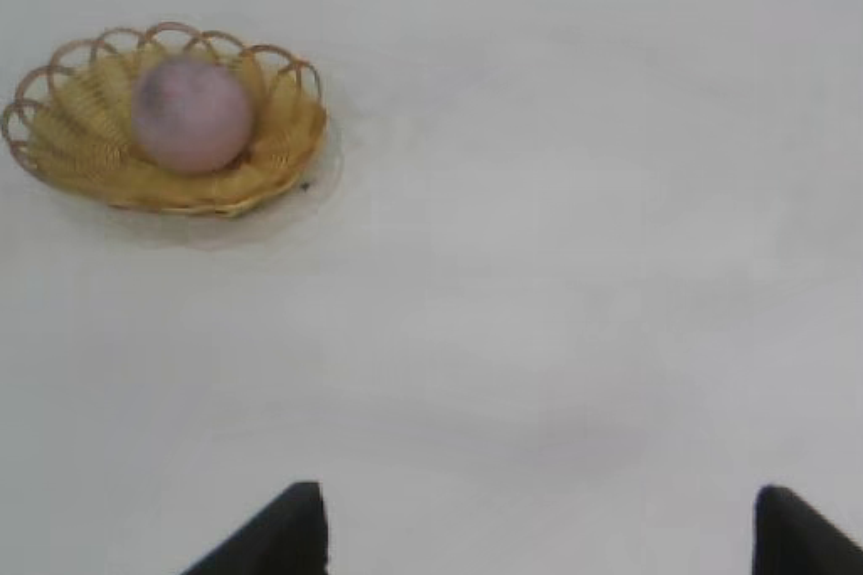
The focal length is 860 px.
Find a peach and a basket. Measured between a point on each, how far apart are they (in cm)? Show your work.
Peach: pixel (192, 111), depth ≈ 45.8 cm
Basket: pixel (68, 140), depth ≈ 49.0 cm
Difference in the image plane ≈ 8.3 cm
Depth difference = 49.0 − 45.8 = 3.2 cm
Straight-line distance = √(difference in the image plane² + depth difference²) = √(8.3² + 3.2²) = 8.9 cm
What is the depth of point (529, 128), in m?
0.508
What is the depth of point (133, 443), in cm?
40.9
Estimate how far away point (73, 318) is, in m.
0.447
